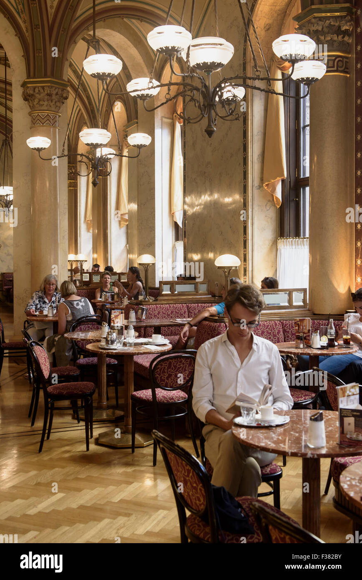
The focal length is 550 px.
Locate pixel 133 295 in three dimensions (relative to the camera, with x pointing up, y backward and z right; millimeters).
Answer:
(-102, -9593, -823)

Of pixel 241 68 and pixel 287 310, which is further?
pixel 241 68

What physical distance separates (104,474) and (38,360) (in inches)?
43.3

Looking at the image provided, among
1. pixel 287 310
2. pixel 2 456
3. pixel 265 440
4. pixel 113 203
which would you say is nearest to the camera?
pixel 265 440

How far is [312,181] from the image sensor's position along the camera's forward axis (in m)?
6.68

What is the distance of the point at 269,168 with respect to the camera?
8.22 m

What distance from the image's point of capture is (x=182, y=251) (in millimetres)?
12601

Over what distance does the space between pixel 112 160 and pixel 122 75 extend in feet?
9.60

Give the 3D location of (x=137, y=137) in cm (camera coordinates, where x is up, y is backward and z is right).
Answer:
(231, -830, -66)

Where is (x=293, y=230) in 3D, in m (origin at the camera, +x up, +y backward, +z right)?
(0.92, -8.46, 1.74)

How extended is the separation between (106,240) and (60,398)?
1205 centimetres

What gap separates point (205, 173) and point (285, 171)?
2.22 m

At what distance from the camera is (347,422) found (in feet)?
7.50

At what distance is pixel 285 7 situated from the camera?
8.08 m

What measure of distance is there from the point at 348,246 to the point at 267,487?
355cm

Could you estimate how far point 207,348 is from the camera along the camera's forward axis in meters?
3.00

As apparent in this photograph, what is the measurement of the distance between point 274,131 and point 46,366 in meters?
5.21

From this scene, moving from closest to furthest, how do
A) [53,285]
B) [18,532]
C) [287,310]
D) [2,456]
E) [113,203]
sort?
1. [18,532]
2. [2,456]
3. [287,310]
4. [53,285]
5. [113,203]

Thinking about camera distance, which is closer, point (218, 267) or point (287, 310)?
point (287, 310)

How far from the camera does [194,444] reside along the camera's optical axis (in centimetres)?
431

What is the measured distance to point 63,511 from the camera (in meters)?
3.43

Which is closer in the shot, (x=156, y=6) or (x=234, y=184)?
(x=234, y=184)

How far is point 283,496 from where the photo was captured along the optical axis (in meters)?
3.67
